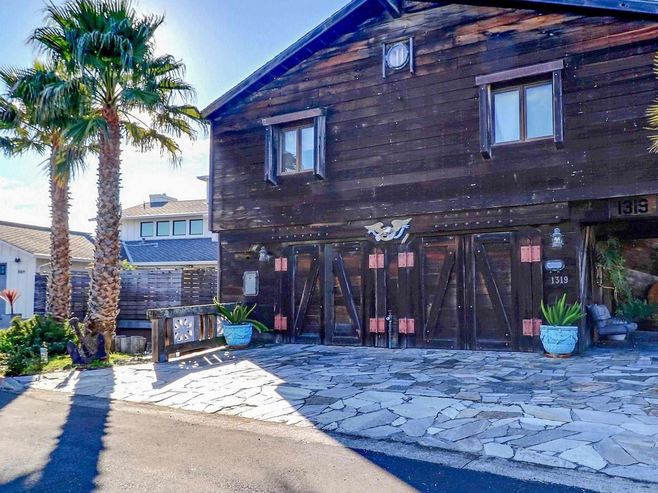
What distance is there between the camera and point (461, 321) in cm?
982

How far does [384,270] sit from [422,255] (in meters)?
0.97

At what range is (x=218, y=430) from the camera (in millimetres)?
5346

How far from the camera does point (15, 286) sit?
22.2 m

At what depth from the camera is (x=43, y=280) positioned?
54.8ft

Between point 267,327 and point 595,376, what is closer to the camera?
point 595,376

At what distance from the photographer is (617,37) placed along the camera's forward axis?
8.38 m

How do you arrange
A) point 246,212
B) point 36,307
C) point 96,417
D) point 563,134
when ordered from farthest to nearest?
point 36,307 > point 246,212 > point 563,134 > point 96,417

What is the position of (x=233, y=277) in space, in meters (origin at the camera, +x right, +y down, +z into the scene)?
(-2.39, 0.85, 13.17)

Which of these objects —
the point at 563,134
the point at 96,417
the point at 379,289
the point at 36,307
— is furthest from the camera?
the point at 36,307

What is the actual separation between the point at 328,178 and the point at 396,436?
786 centimetres

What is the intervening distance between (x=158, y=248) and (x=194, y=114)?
14051 mm

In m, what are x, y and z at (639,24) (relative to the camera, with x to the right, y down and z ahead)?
(5.64, -4.05, 8.17)

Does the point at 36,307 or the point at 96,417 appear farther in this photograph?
the point at 36,307

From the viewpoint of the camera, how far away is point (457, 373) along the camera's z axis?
24.1 ft

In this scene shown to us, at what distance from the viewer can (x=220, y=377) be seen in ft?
27.0

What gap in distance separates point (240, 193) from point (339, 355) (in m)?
5.33

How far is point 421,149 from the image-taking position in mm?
10417

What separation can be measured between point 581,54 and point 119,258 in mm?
10249

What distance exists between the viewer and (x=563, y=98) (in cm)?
881

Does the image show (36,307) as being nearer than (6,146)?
No

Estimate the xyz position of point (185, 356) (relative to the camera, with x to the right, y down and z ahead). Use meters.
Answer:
(-2.97, 2.38, 10.80)

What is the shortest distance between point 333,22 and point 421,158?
397 centimetres
